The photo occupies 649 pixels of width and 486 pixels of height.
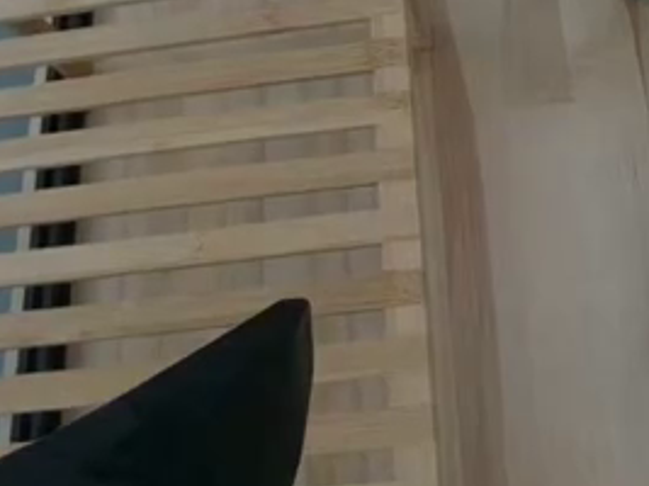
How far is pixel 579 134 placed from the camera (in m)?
0.489

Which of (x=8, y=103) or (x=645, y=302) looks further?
(x=645, y=302)

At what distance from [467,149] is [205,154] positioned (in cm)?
20.8

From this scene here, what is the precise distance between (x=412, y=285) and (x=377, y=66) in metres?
0.101

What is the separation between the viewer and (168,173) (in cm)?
35.9

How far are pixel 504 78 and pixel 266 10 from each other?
20.5 cm

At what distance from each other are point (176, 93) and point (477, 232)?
21.0 cm

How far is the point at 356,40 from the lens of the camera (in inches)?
14.38

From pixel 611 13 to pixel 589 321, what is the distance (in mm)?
215

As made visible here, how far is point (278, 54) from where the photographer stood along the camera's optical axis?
36.2cm

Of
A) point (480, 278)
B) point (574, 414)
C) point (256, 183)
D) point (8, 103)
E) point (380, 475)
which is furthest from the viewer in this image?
point (480, 278)

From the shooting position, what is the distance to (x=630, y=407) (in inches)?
17.13

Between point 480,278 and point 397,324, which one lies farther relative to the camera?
point 480,278

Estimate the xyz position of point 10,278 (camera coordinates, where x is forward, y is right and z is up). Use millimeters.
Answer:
(361, -130, -14)

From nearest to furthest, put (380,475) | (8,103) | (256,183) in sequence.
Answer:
(380,475), (256,183), (8,103)

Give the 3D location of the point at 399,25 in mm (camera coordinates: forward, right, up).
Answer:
(353, 35, 99)

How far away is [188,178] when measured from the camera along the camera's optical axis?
0.355 meters

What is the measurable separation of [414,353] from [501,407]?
170 millimetres

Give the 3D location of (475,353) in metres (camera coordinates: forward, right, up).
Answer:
(0.468, 0.091, -0.066)

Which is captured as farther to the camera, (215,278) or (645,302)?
(645,302)

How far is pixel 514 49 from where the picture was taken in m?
0.518

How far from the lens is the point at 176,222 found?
386 mm

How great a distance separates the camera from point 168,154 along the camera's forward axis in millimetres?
364
